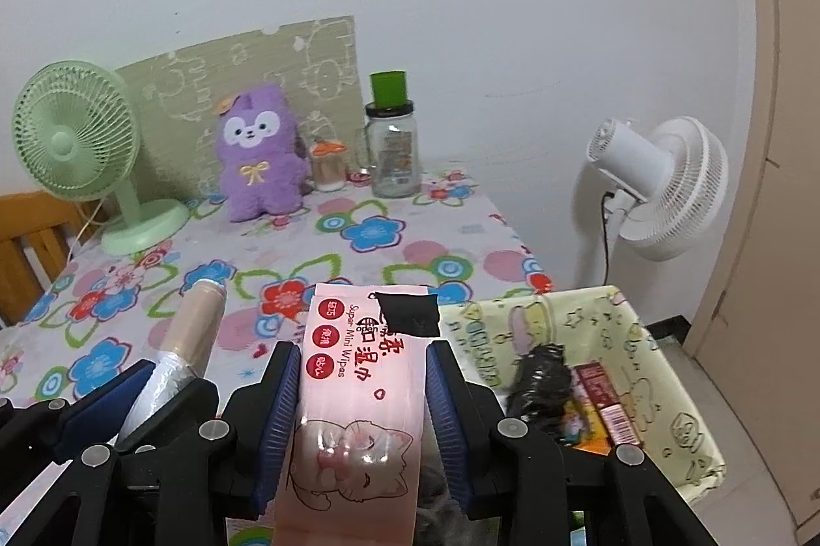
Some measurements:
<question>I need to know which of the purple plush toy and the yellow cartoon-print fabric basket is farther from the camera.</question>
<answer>purple plush toy</answer>
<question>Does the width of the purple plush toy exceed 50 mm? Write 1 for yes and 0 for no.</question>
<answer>1</answer>
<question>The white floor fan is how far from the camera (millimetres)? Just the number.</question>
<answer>543</answer>
